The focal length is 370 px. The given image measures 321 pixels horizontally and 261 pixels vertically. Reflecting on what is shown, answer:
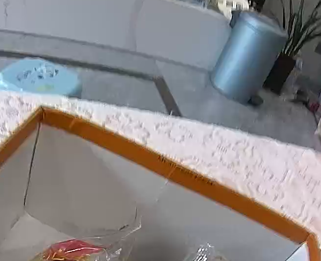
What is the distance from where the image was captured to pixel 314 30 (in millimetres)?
1858

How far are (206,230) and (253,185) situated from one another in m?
0.23

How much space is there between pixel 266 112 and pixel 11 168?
164.8 centimetres

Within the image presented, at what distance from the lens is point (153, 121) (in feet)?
1.58

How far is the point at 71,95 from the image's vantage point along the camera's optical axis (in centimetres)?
95.6

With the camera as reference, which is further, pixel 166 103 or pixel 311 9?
pixel 311 9

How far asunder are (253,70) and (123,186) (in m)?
1.48

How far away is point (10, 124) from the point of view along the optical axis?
37.3cm

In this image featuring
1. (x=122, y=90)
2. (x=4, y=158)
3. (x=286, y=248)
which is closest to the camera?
(x=4, y=158)

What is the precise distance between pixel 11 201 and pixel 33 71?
31.25 inches

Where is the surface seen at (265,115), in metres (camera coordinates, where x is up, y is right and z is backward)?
(0.087, 0.504, -1.707)

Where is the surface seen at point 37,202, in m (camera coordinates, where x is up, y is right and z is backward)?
(-0.056, -0.095, -0.270)

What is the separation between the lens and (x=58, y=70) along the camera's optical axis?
1.01 m

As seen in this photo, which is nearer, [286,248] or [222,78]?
[286,248]

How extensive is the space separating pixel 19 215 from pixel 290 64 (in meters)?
1.95

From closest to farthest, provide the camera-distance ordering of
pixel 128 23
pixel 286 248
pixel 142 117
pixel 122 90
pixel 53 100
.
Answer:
1. pixel 286 248
2. pixel 53 100
3. pixel 142 117
4. pixel 122 90
5. pixel 128 23

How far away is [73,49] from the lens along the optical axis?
1.50 meters

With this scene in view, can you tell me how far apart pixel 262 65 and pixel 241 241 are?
4.826ft

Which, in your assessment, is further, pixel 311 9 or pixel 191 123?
pixel 311 9

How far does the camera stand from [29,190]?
0.870 feet

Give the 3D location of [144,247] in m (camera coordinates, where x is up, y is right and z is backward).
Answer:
(-0.089, -0.011, -0.270)

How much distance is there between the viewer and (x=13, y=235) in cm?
26.0

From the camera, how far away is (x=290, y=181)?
50.8 cm
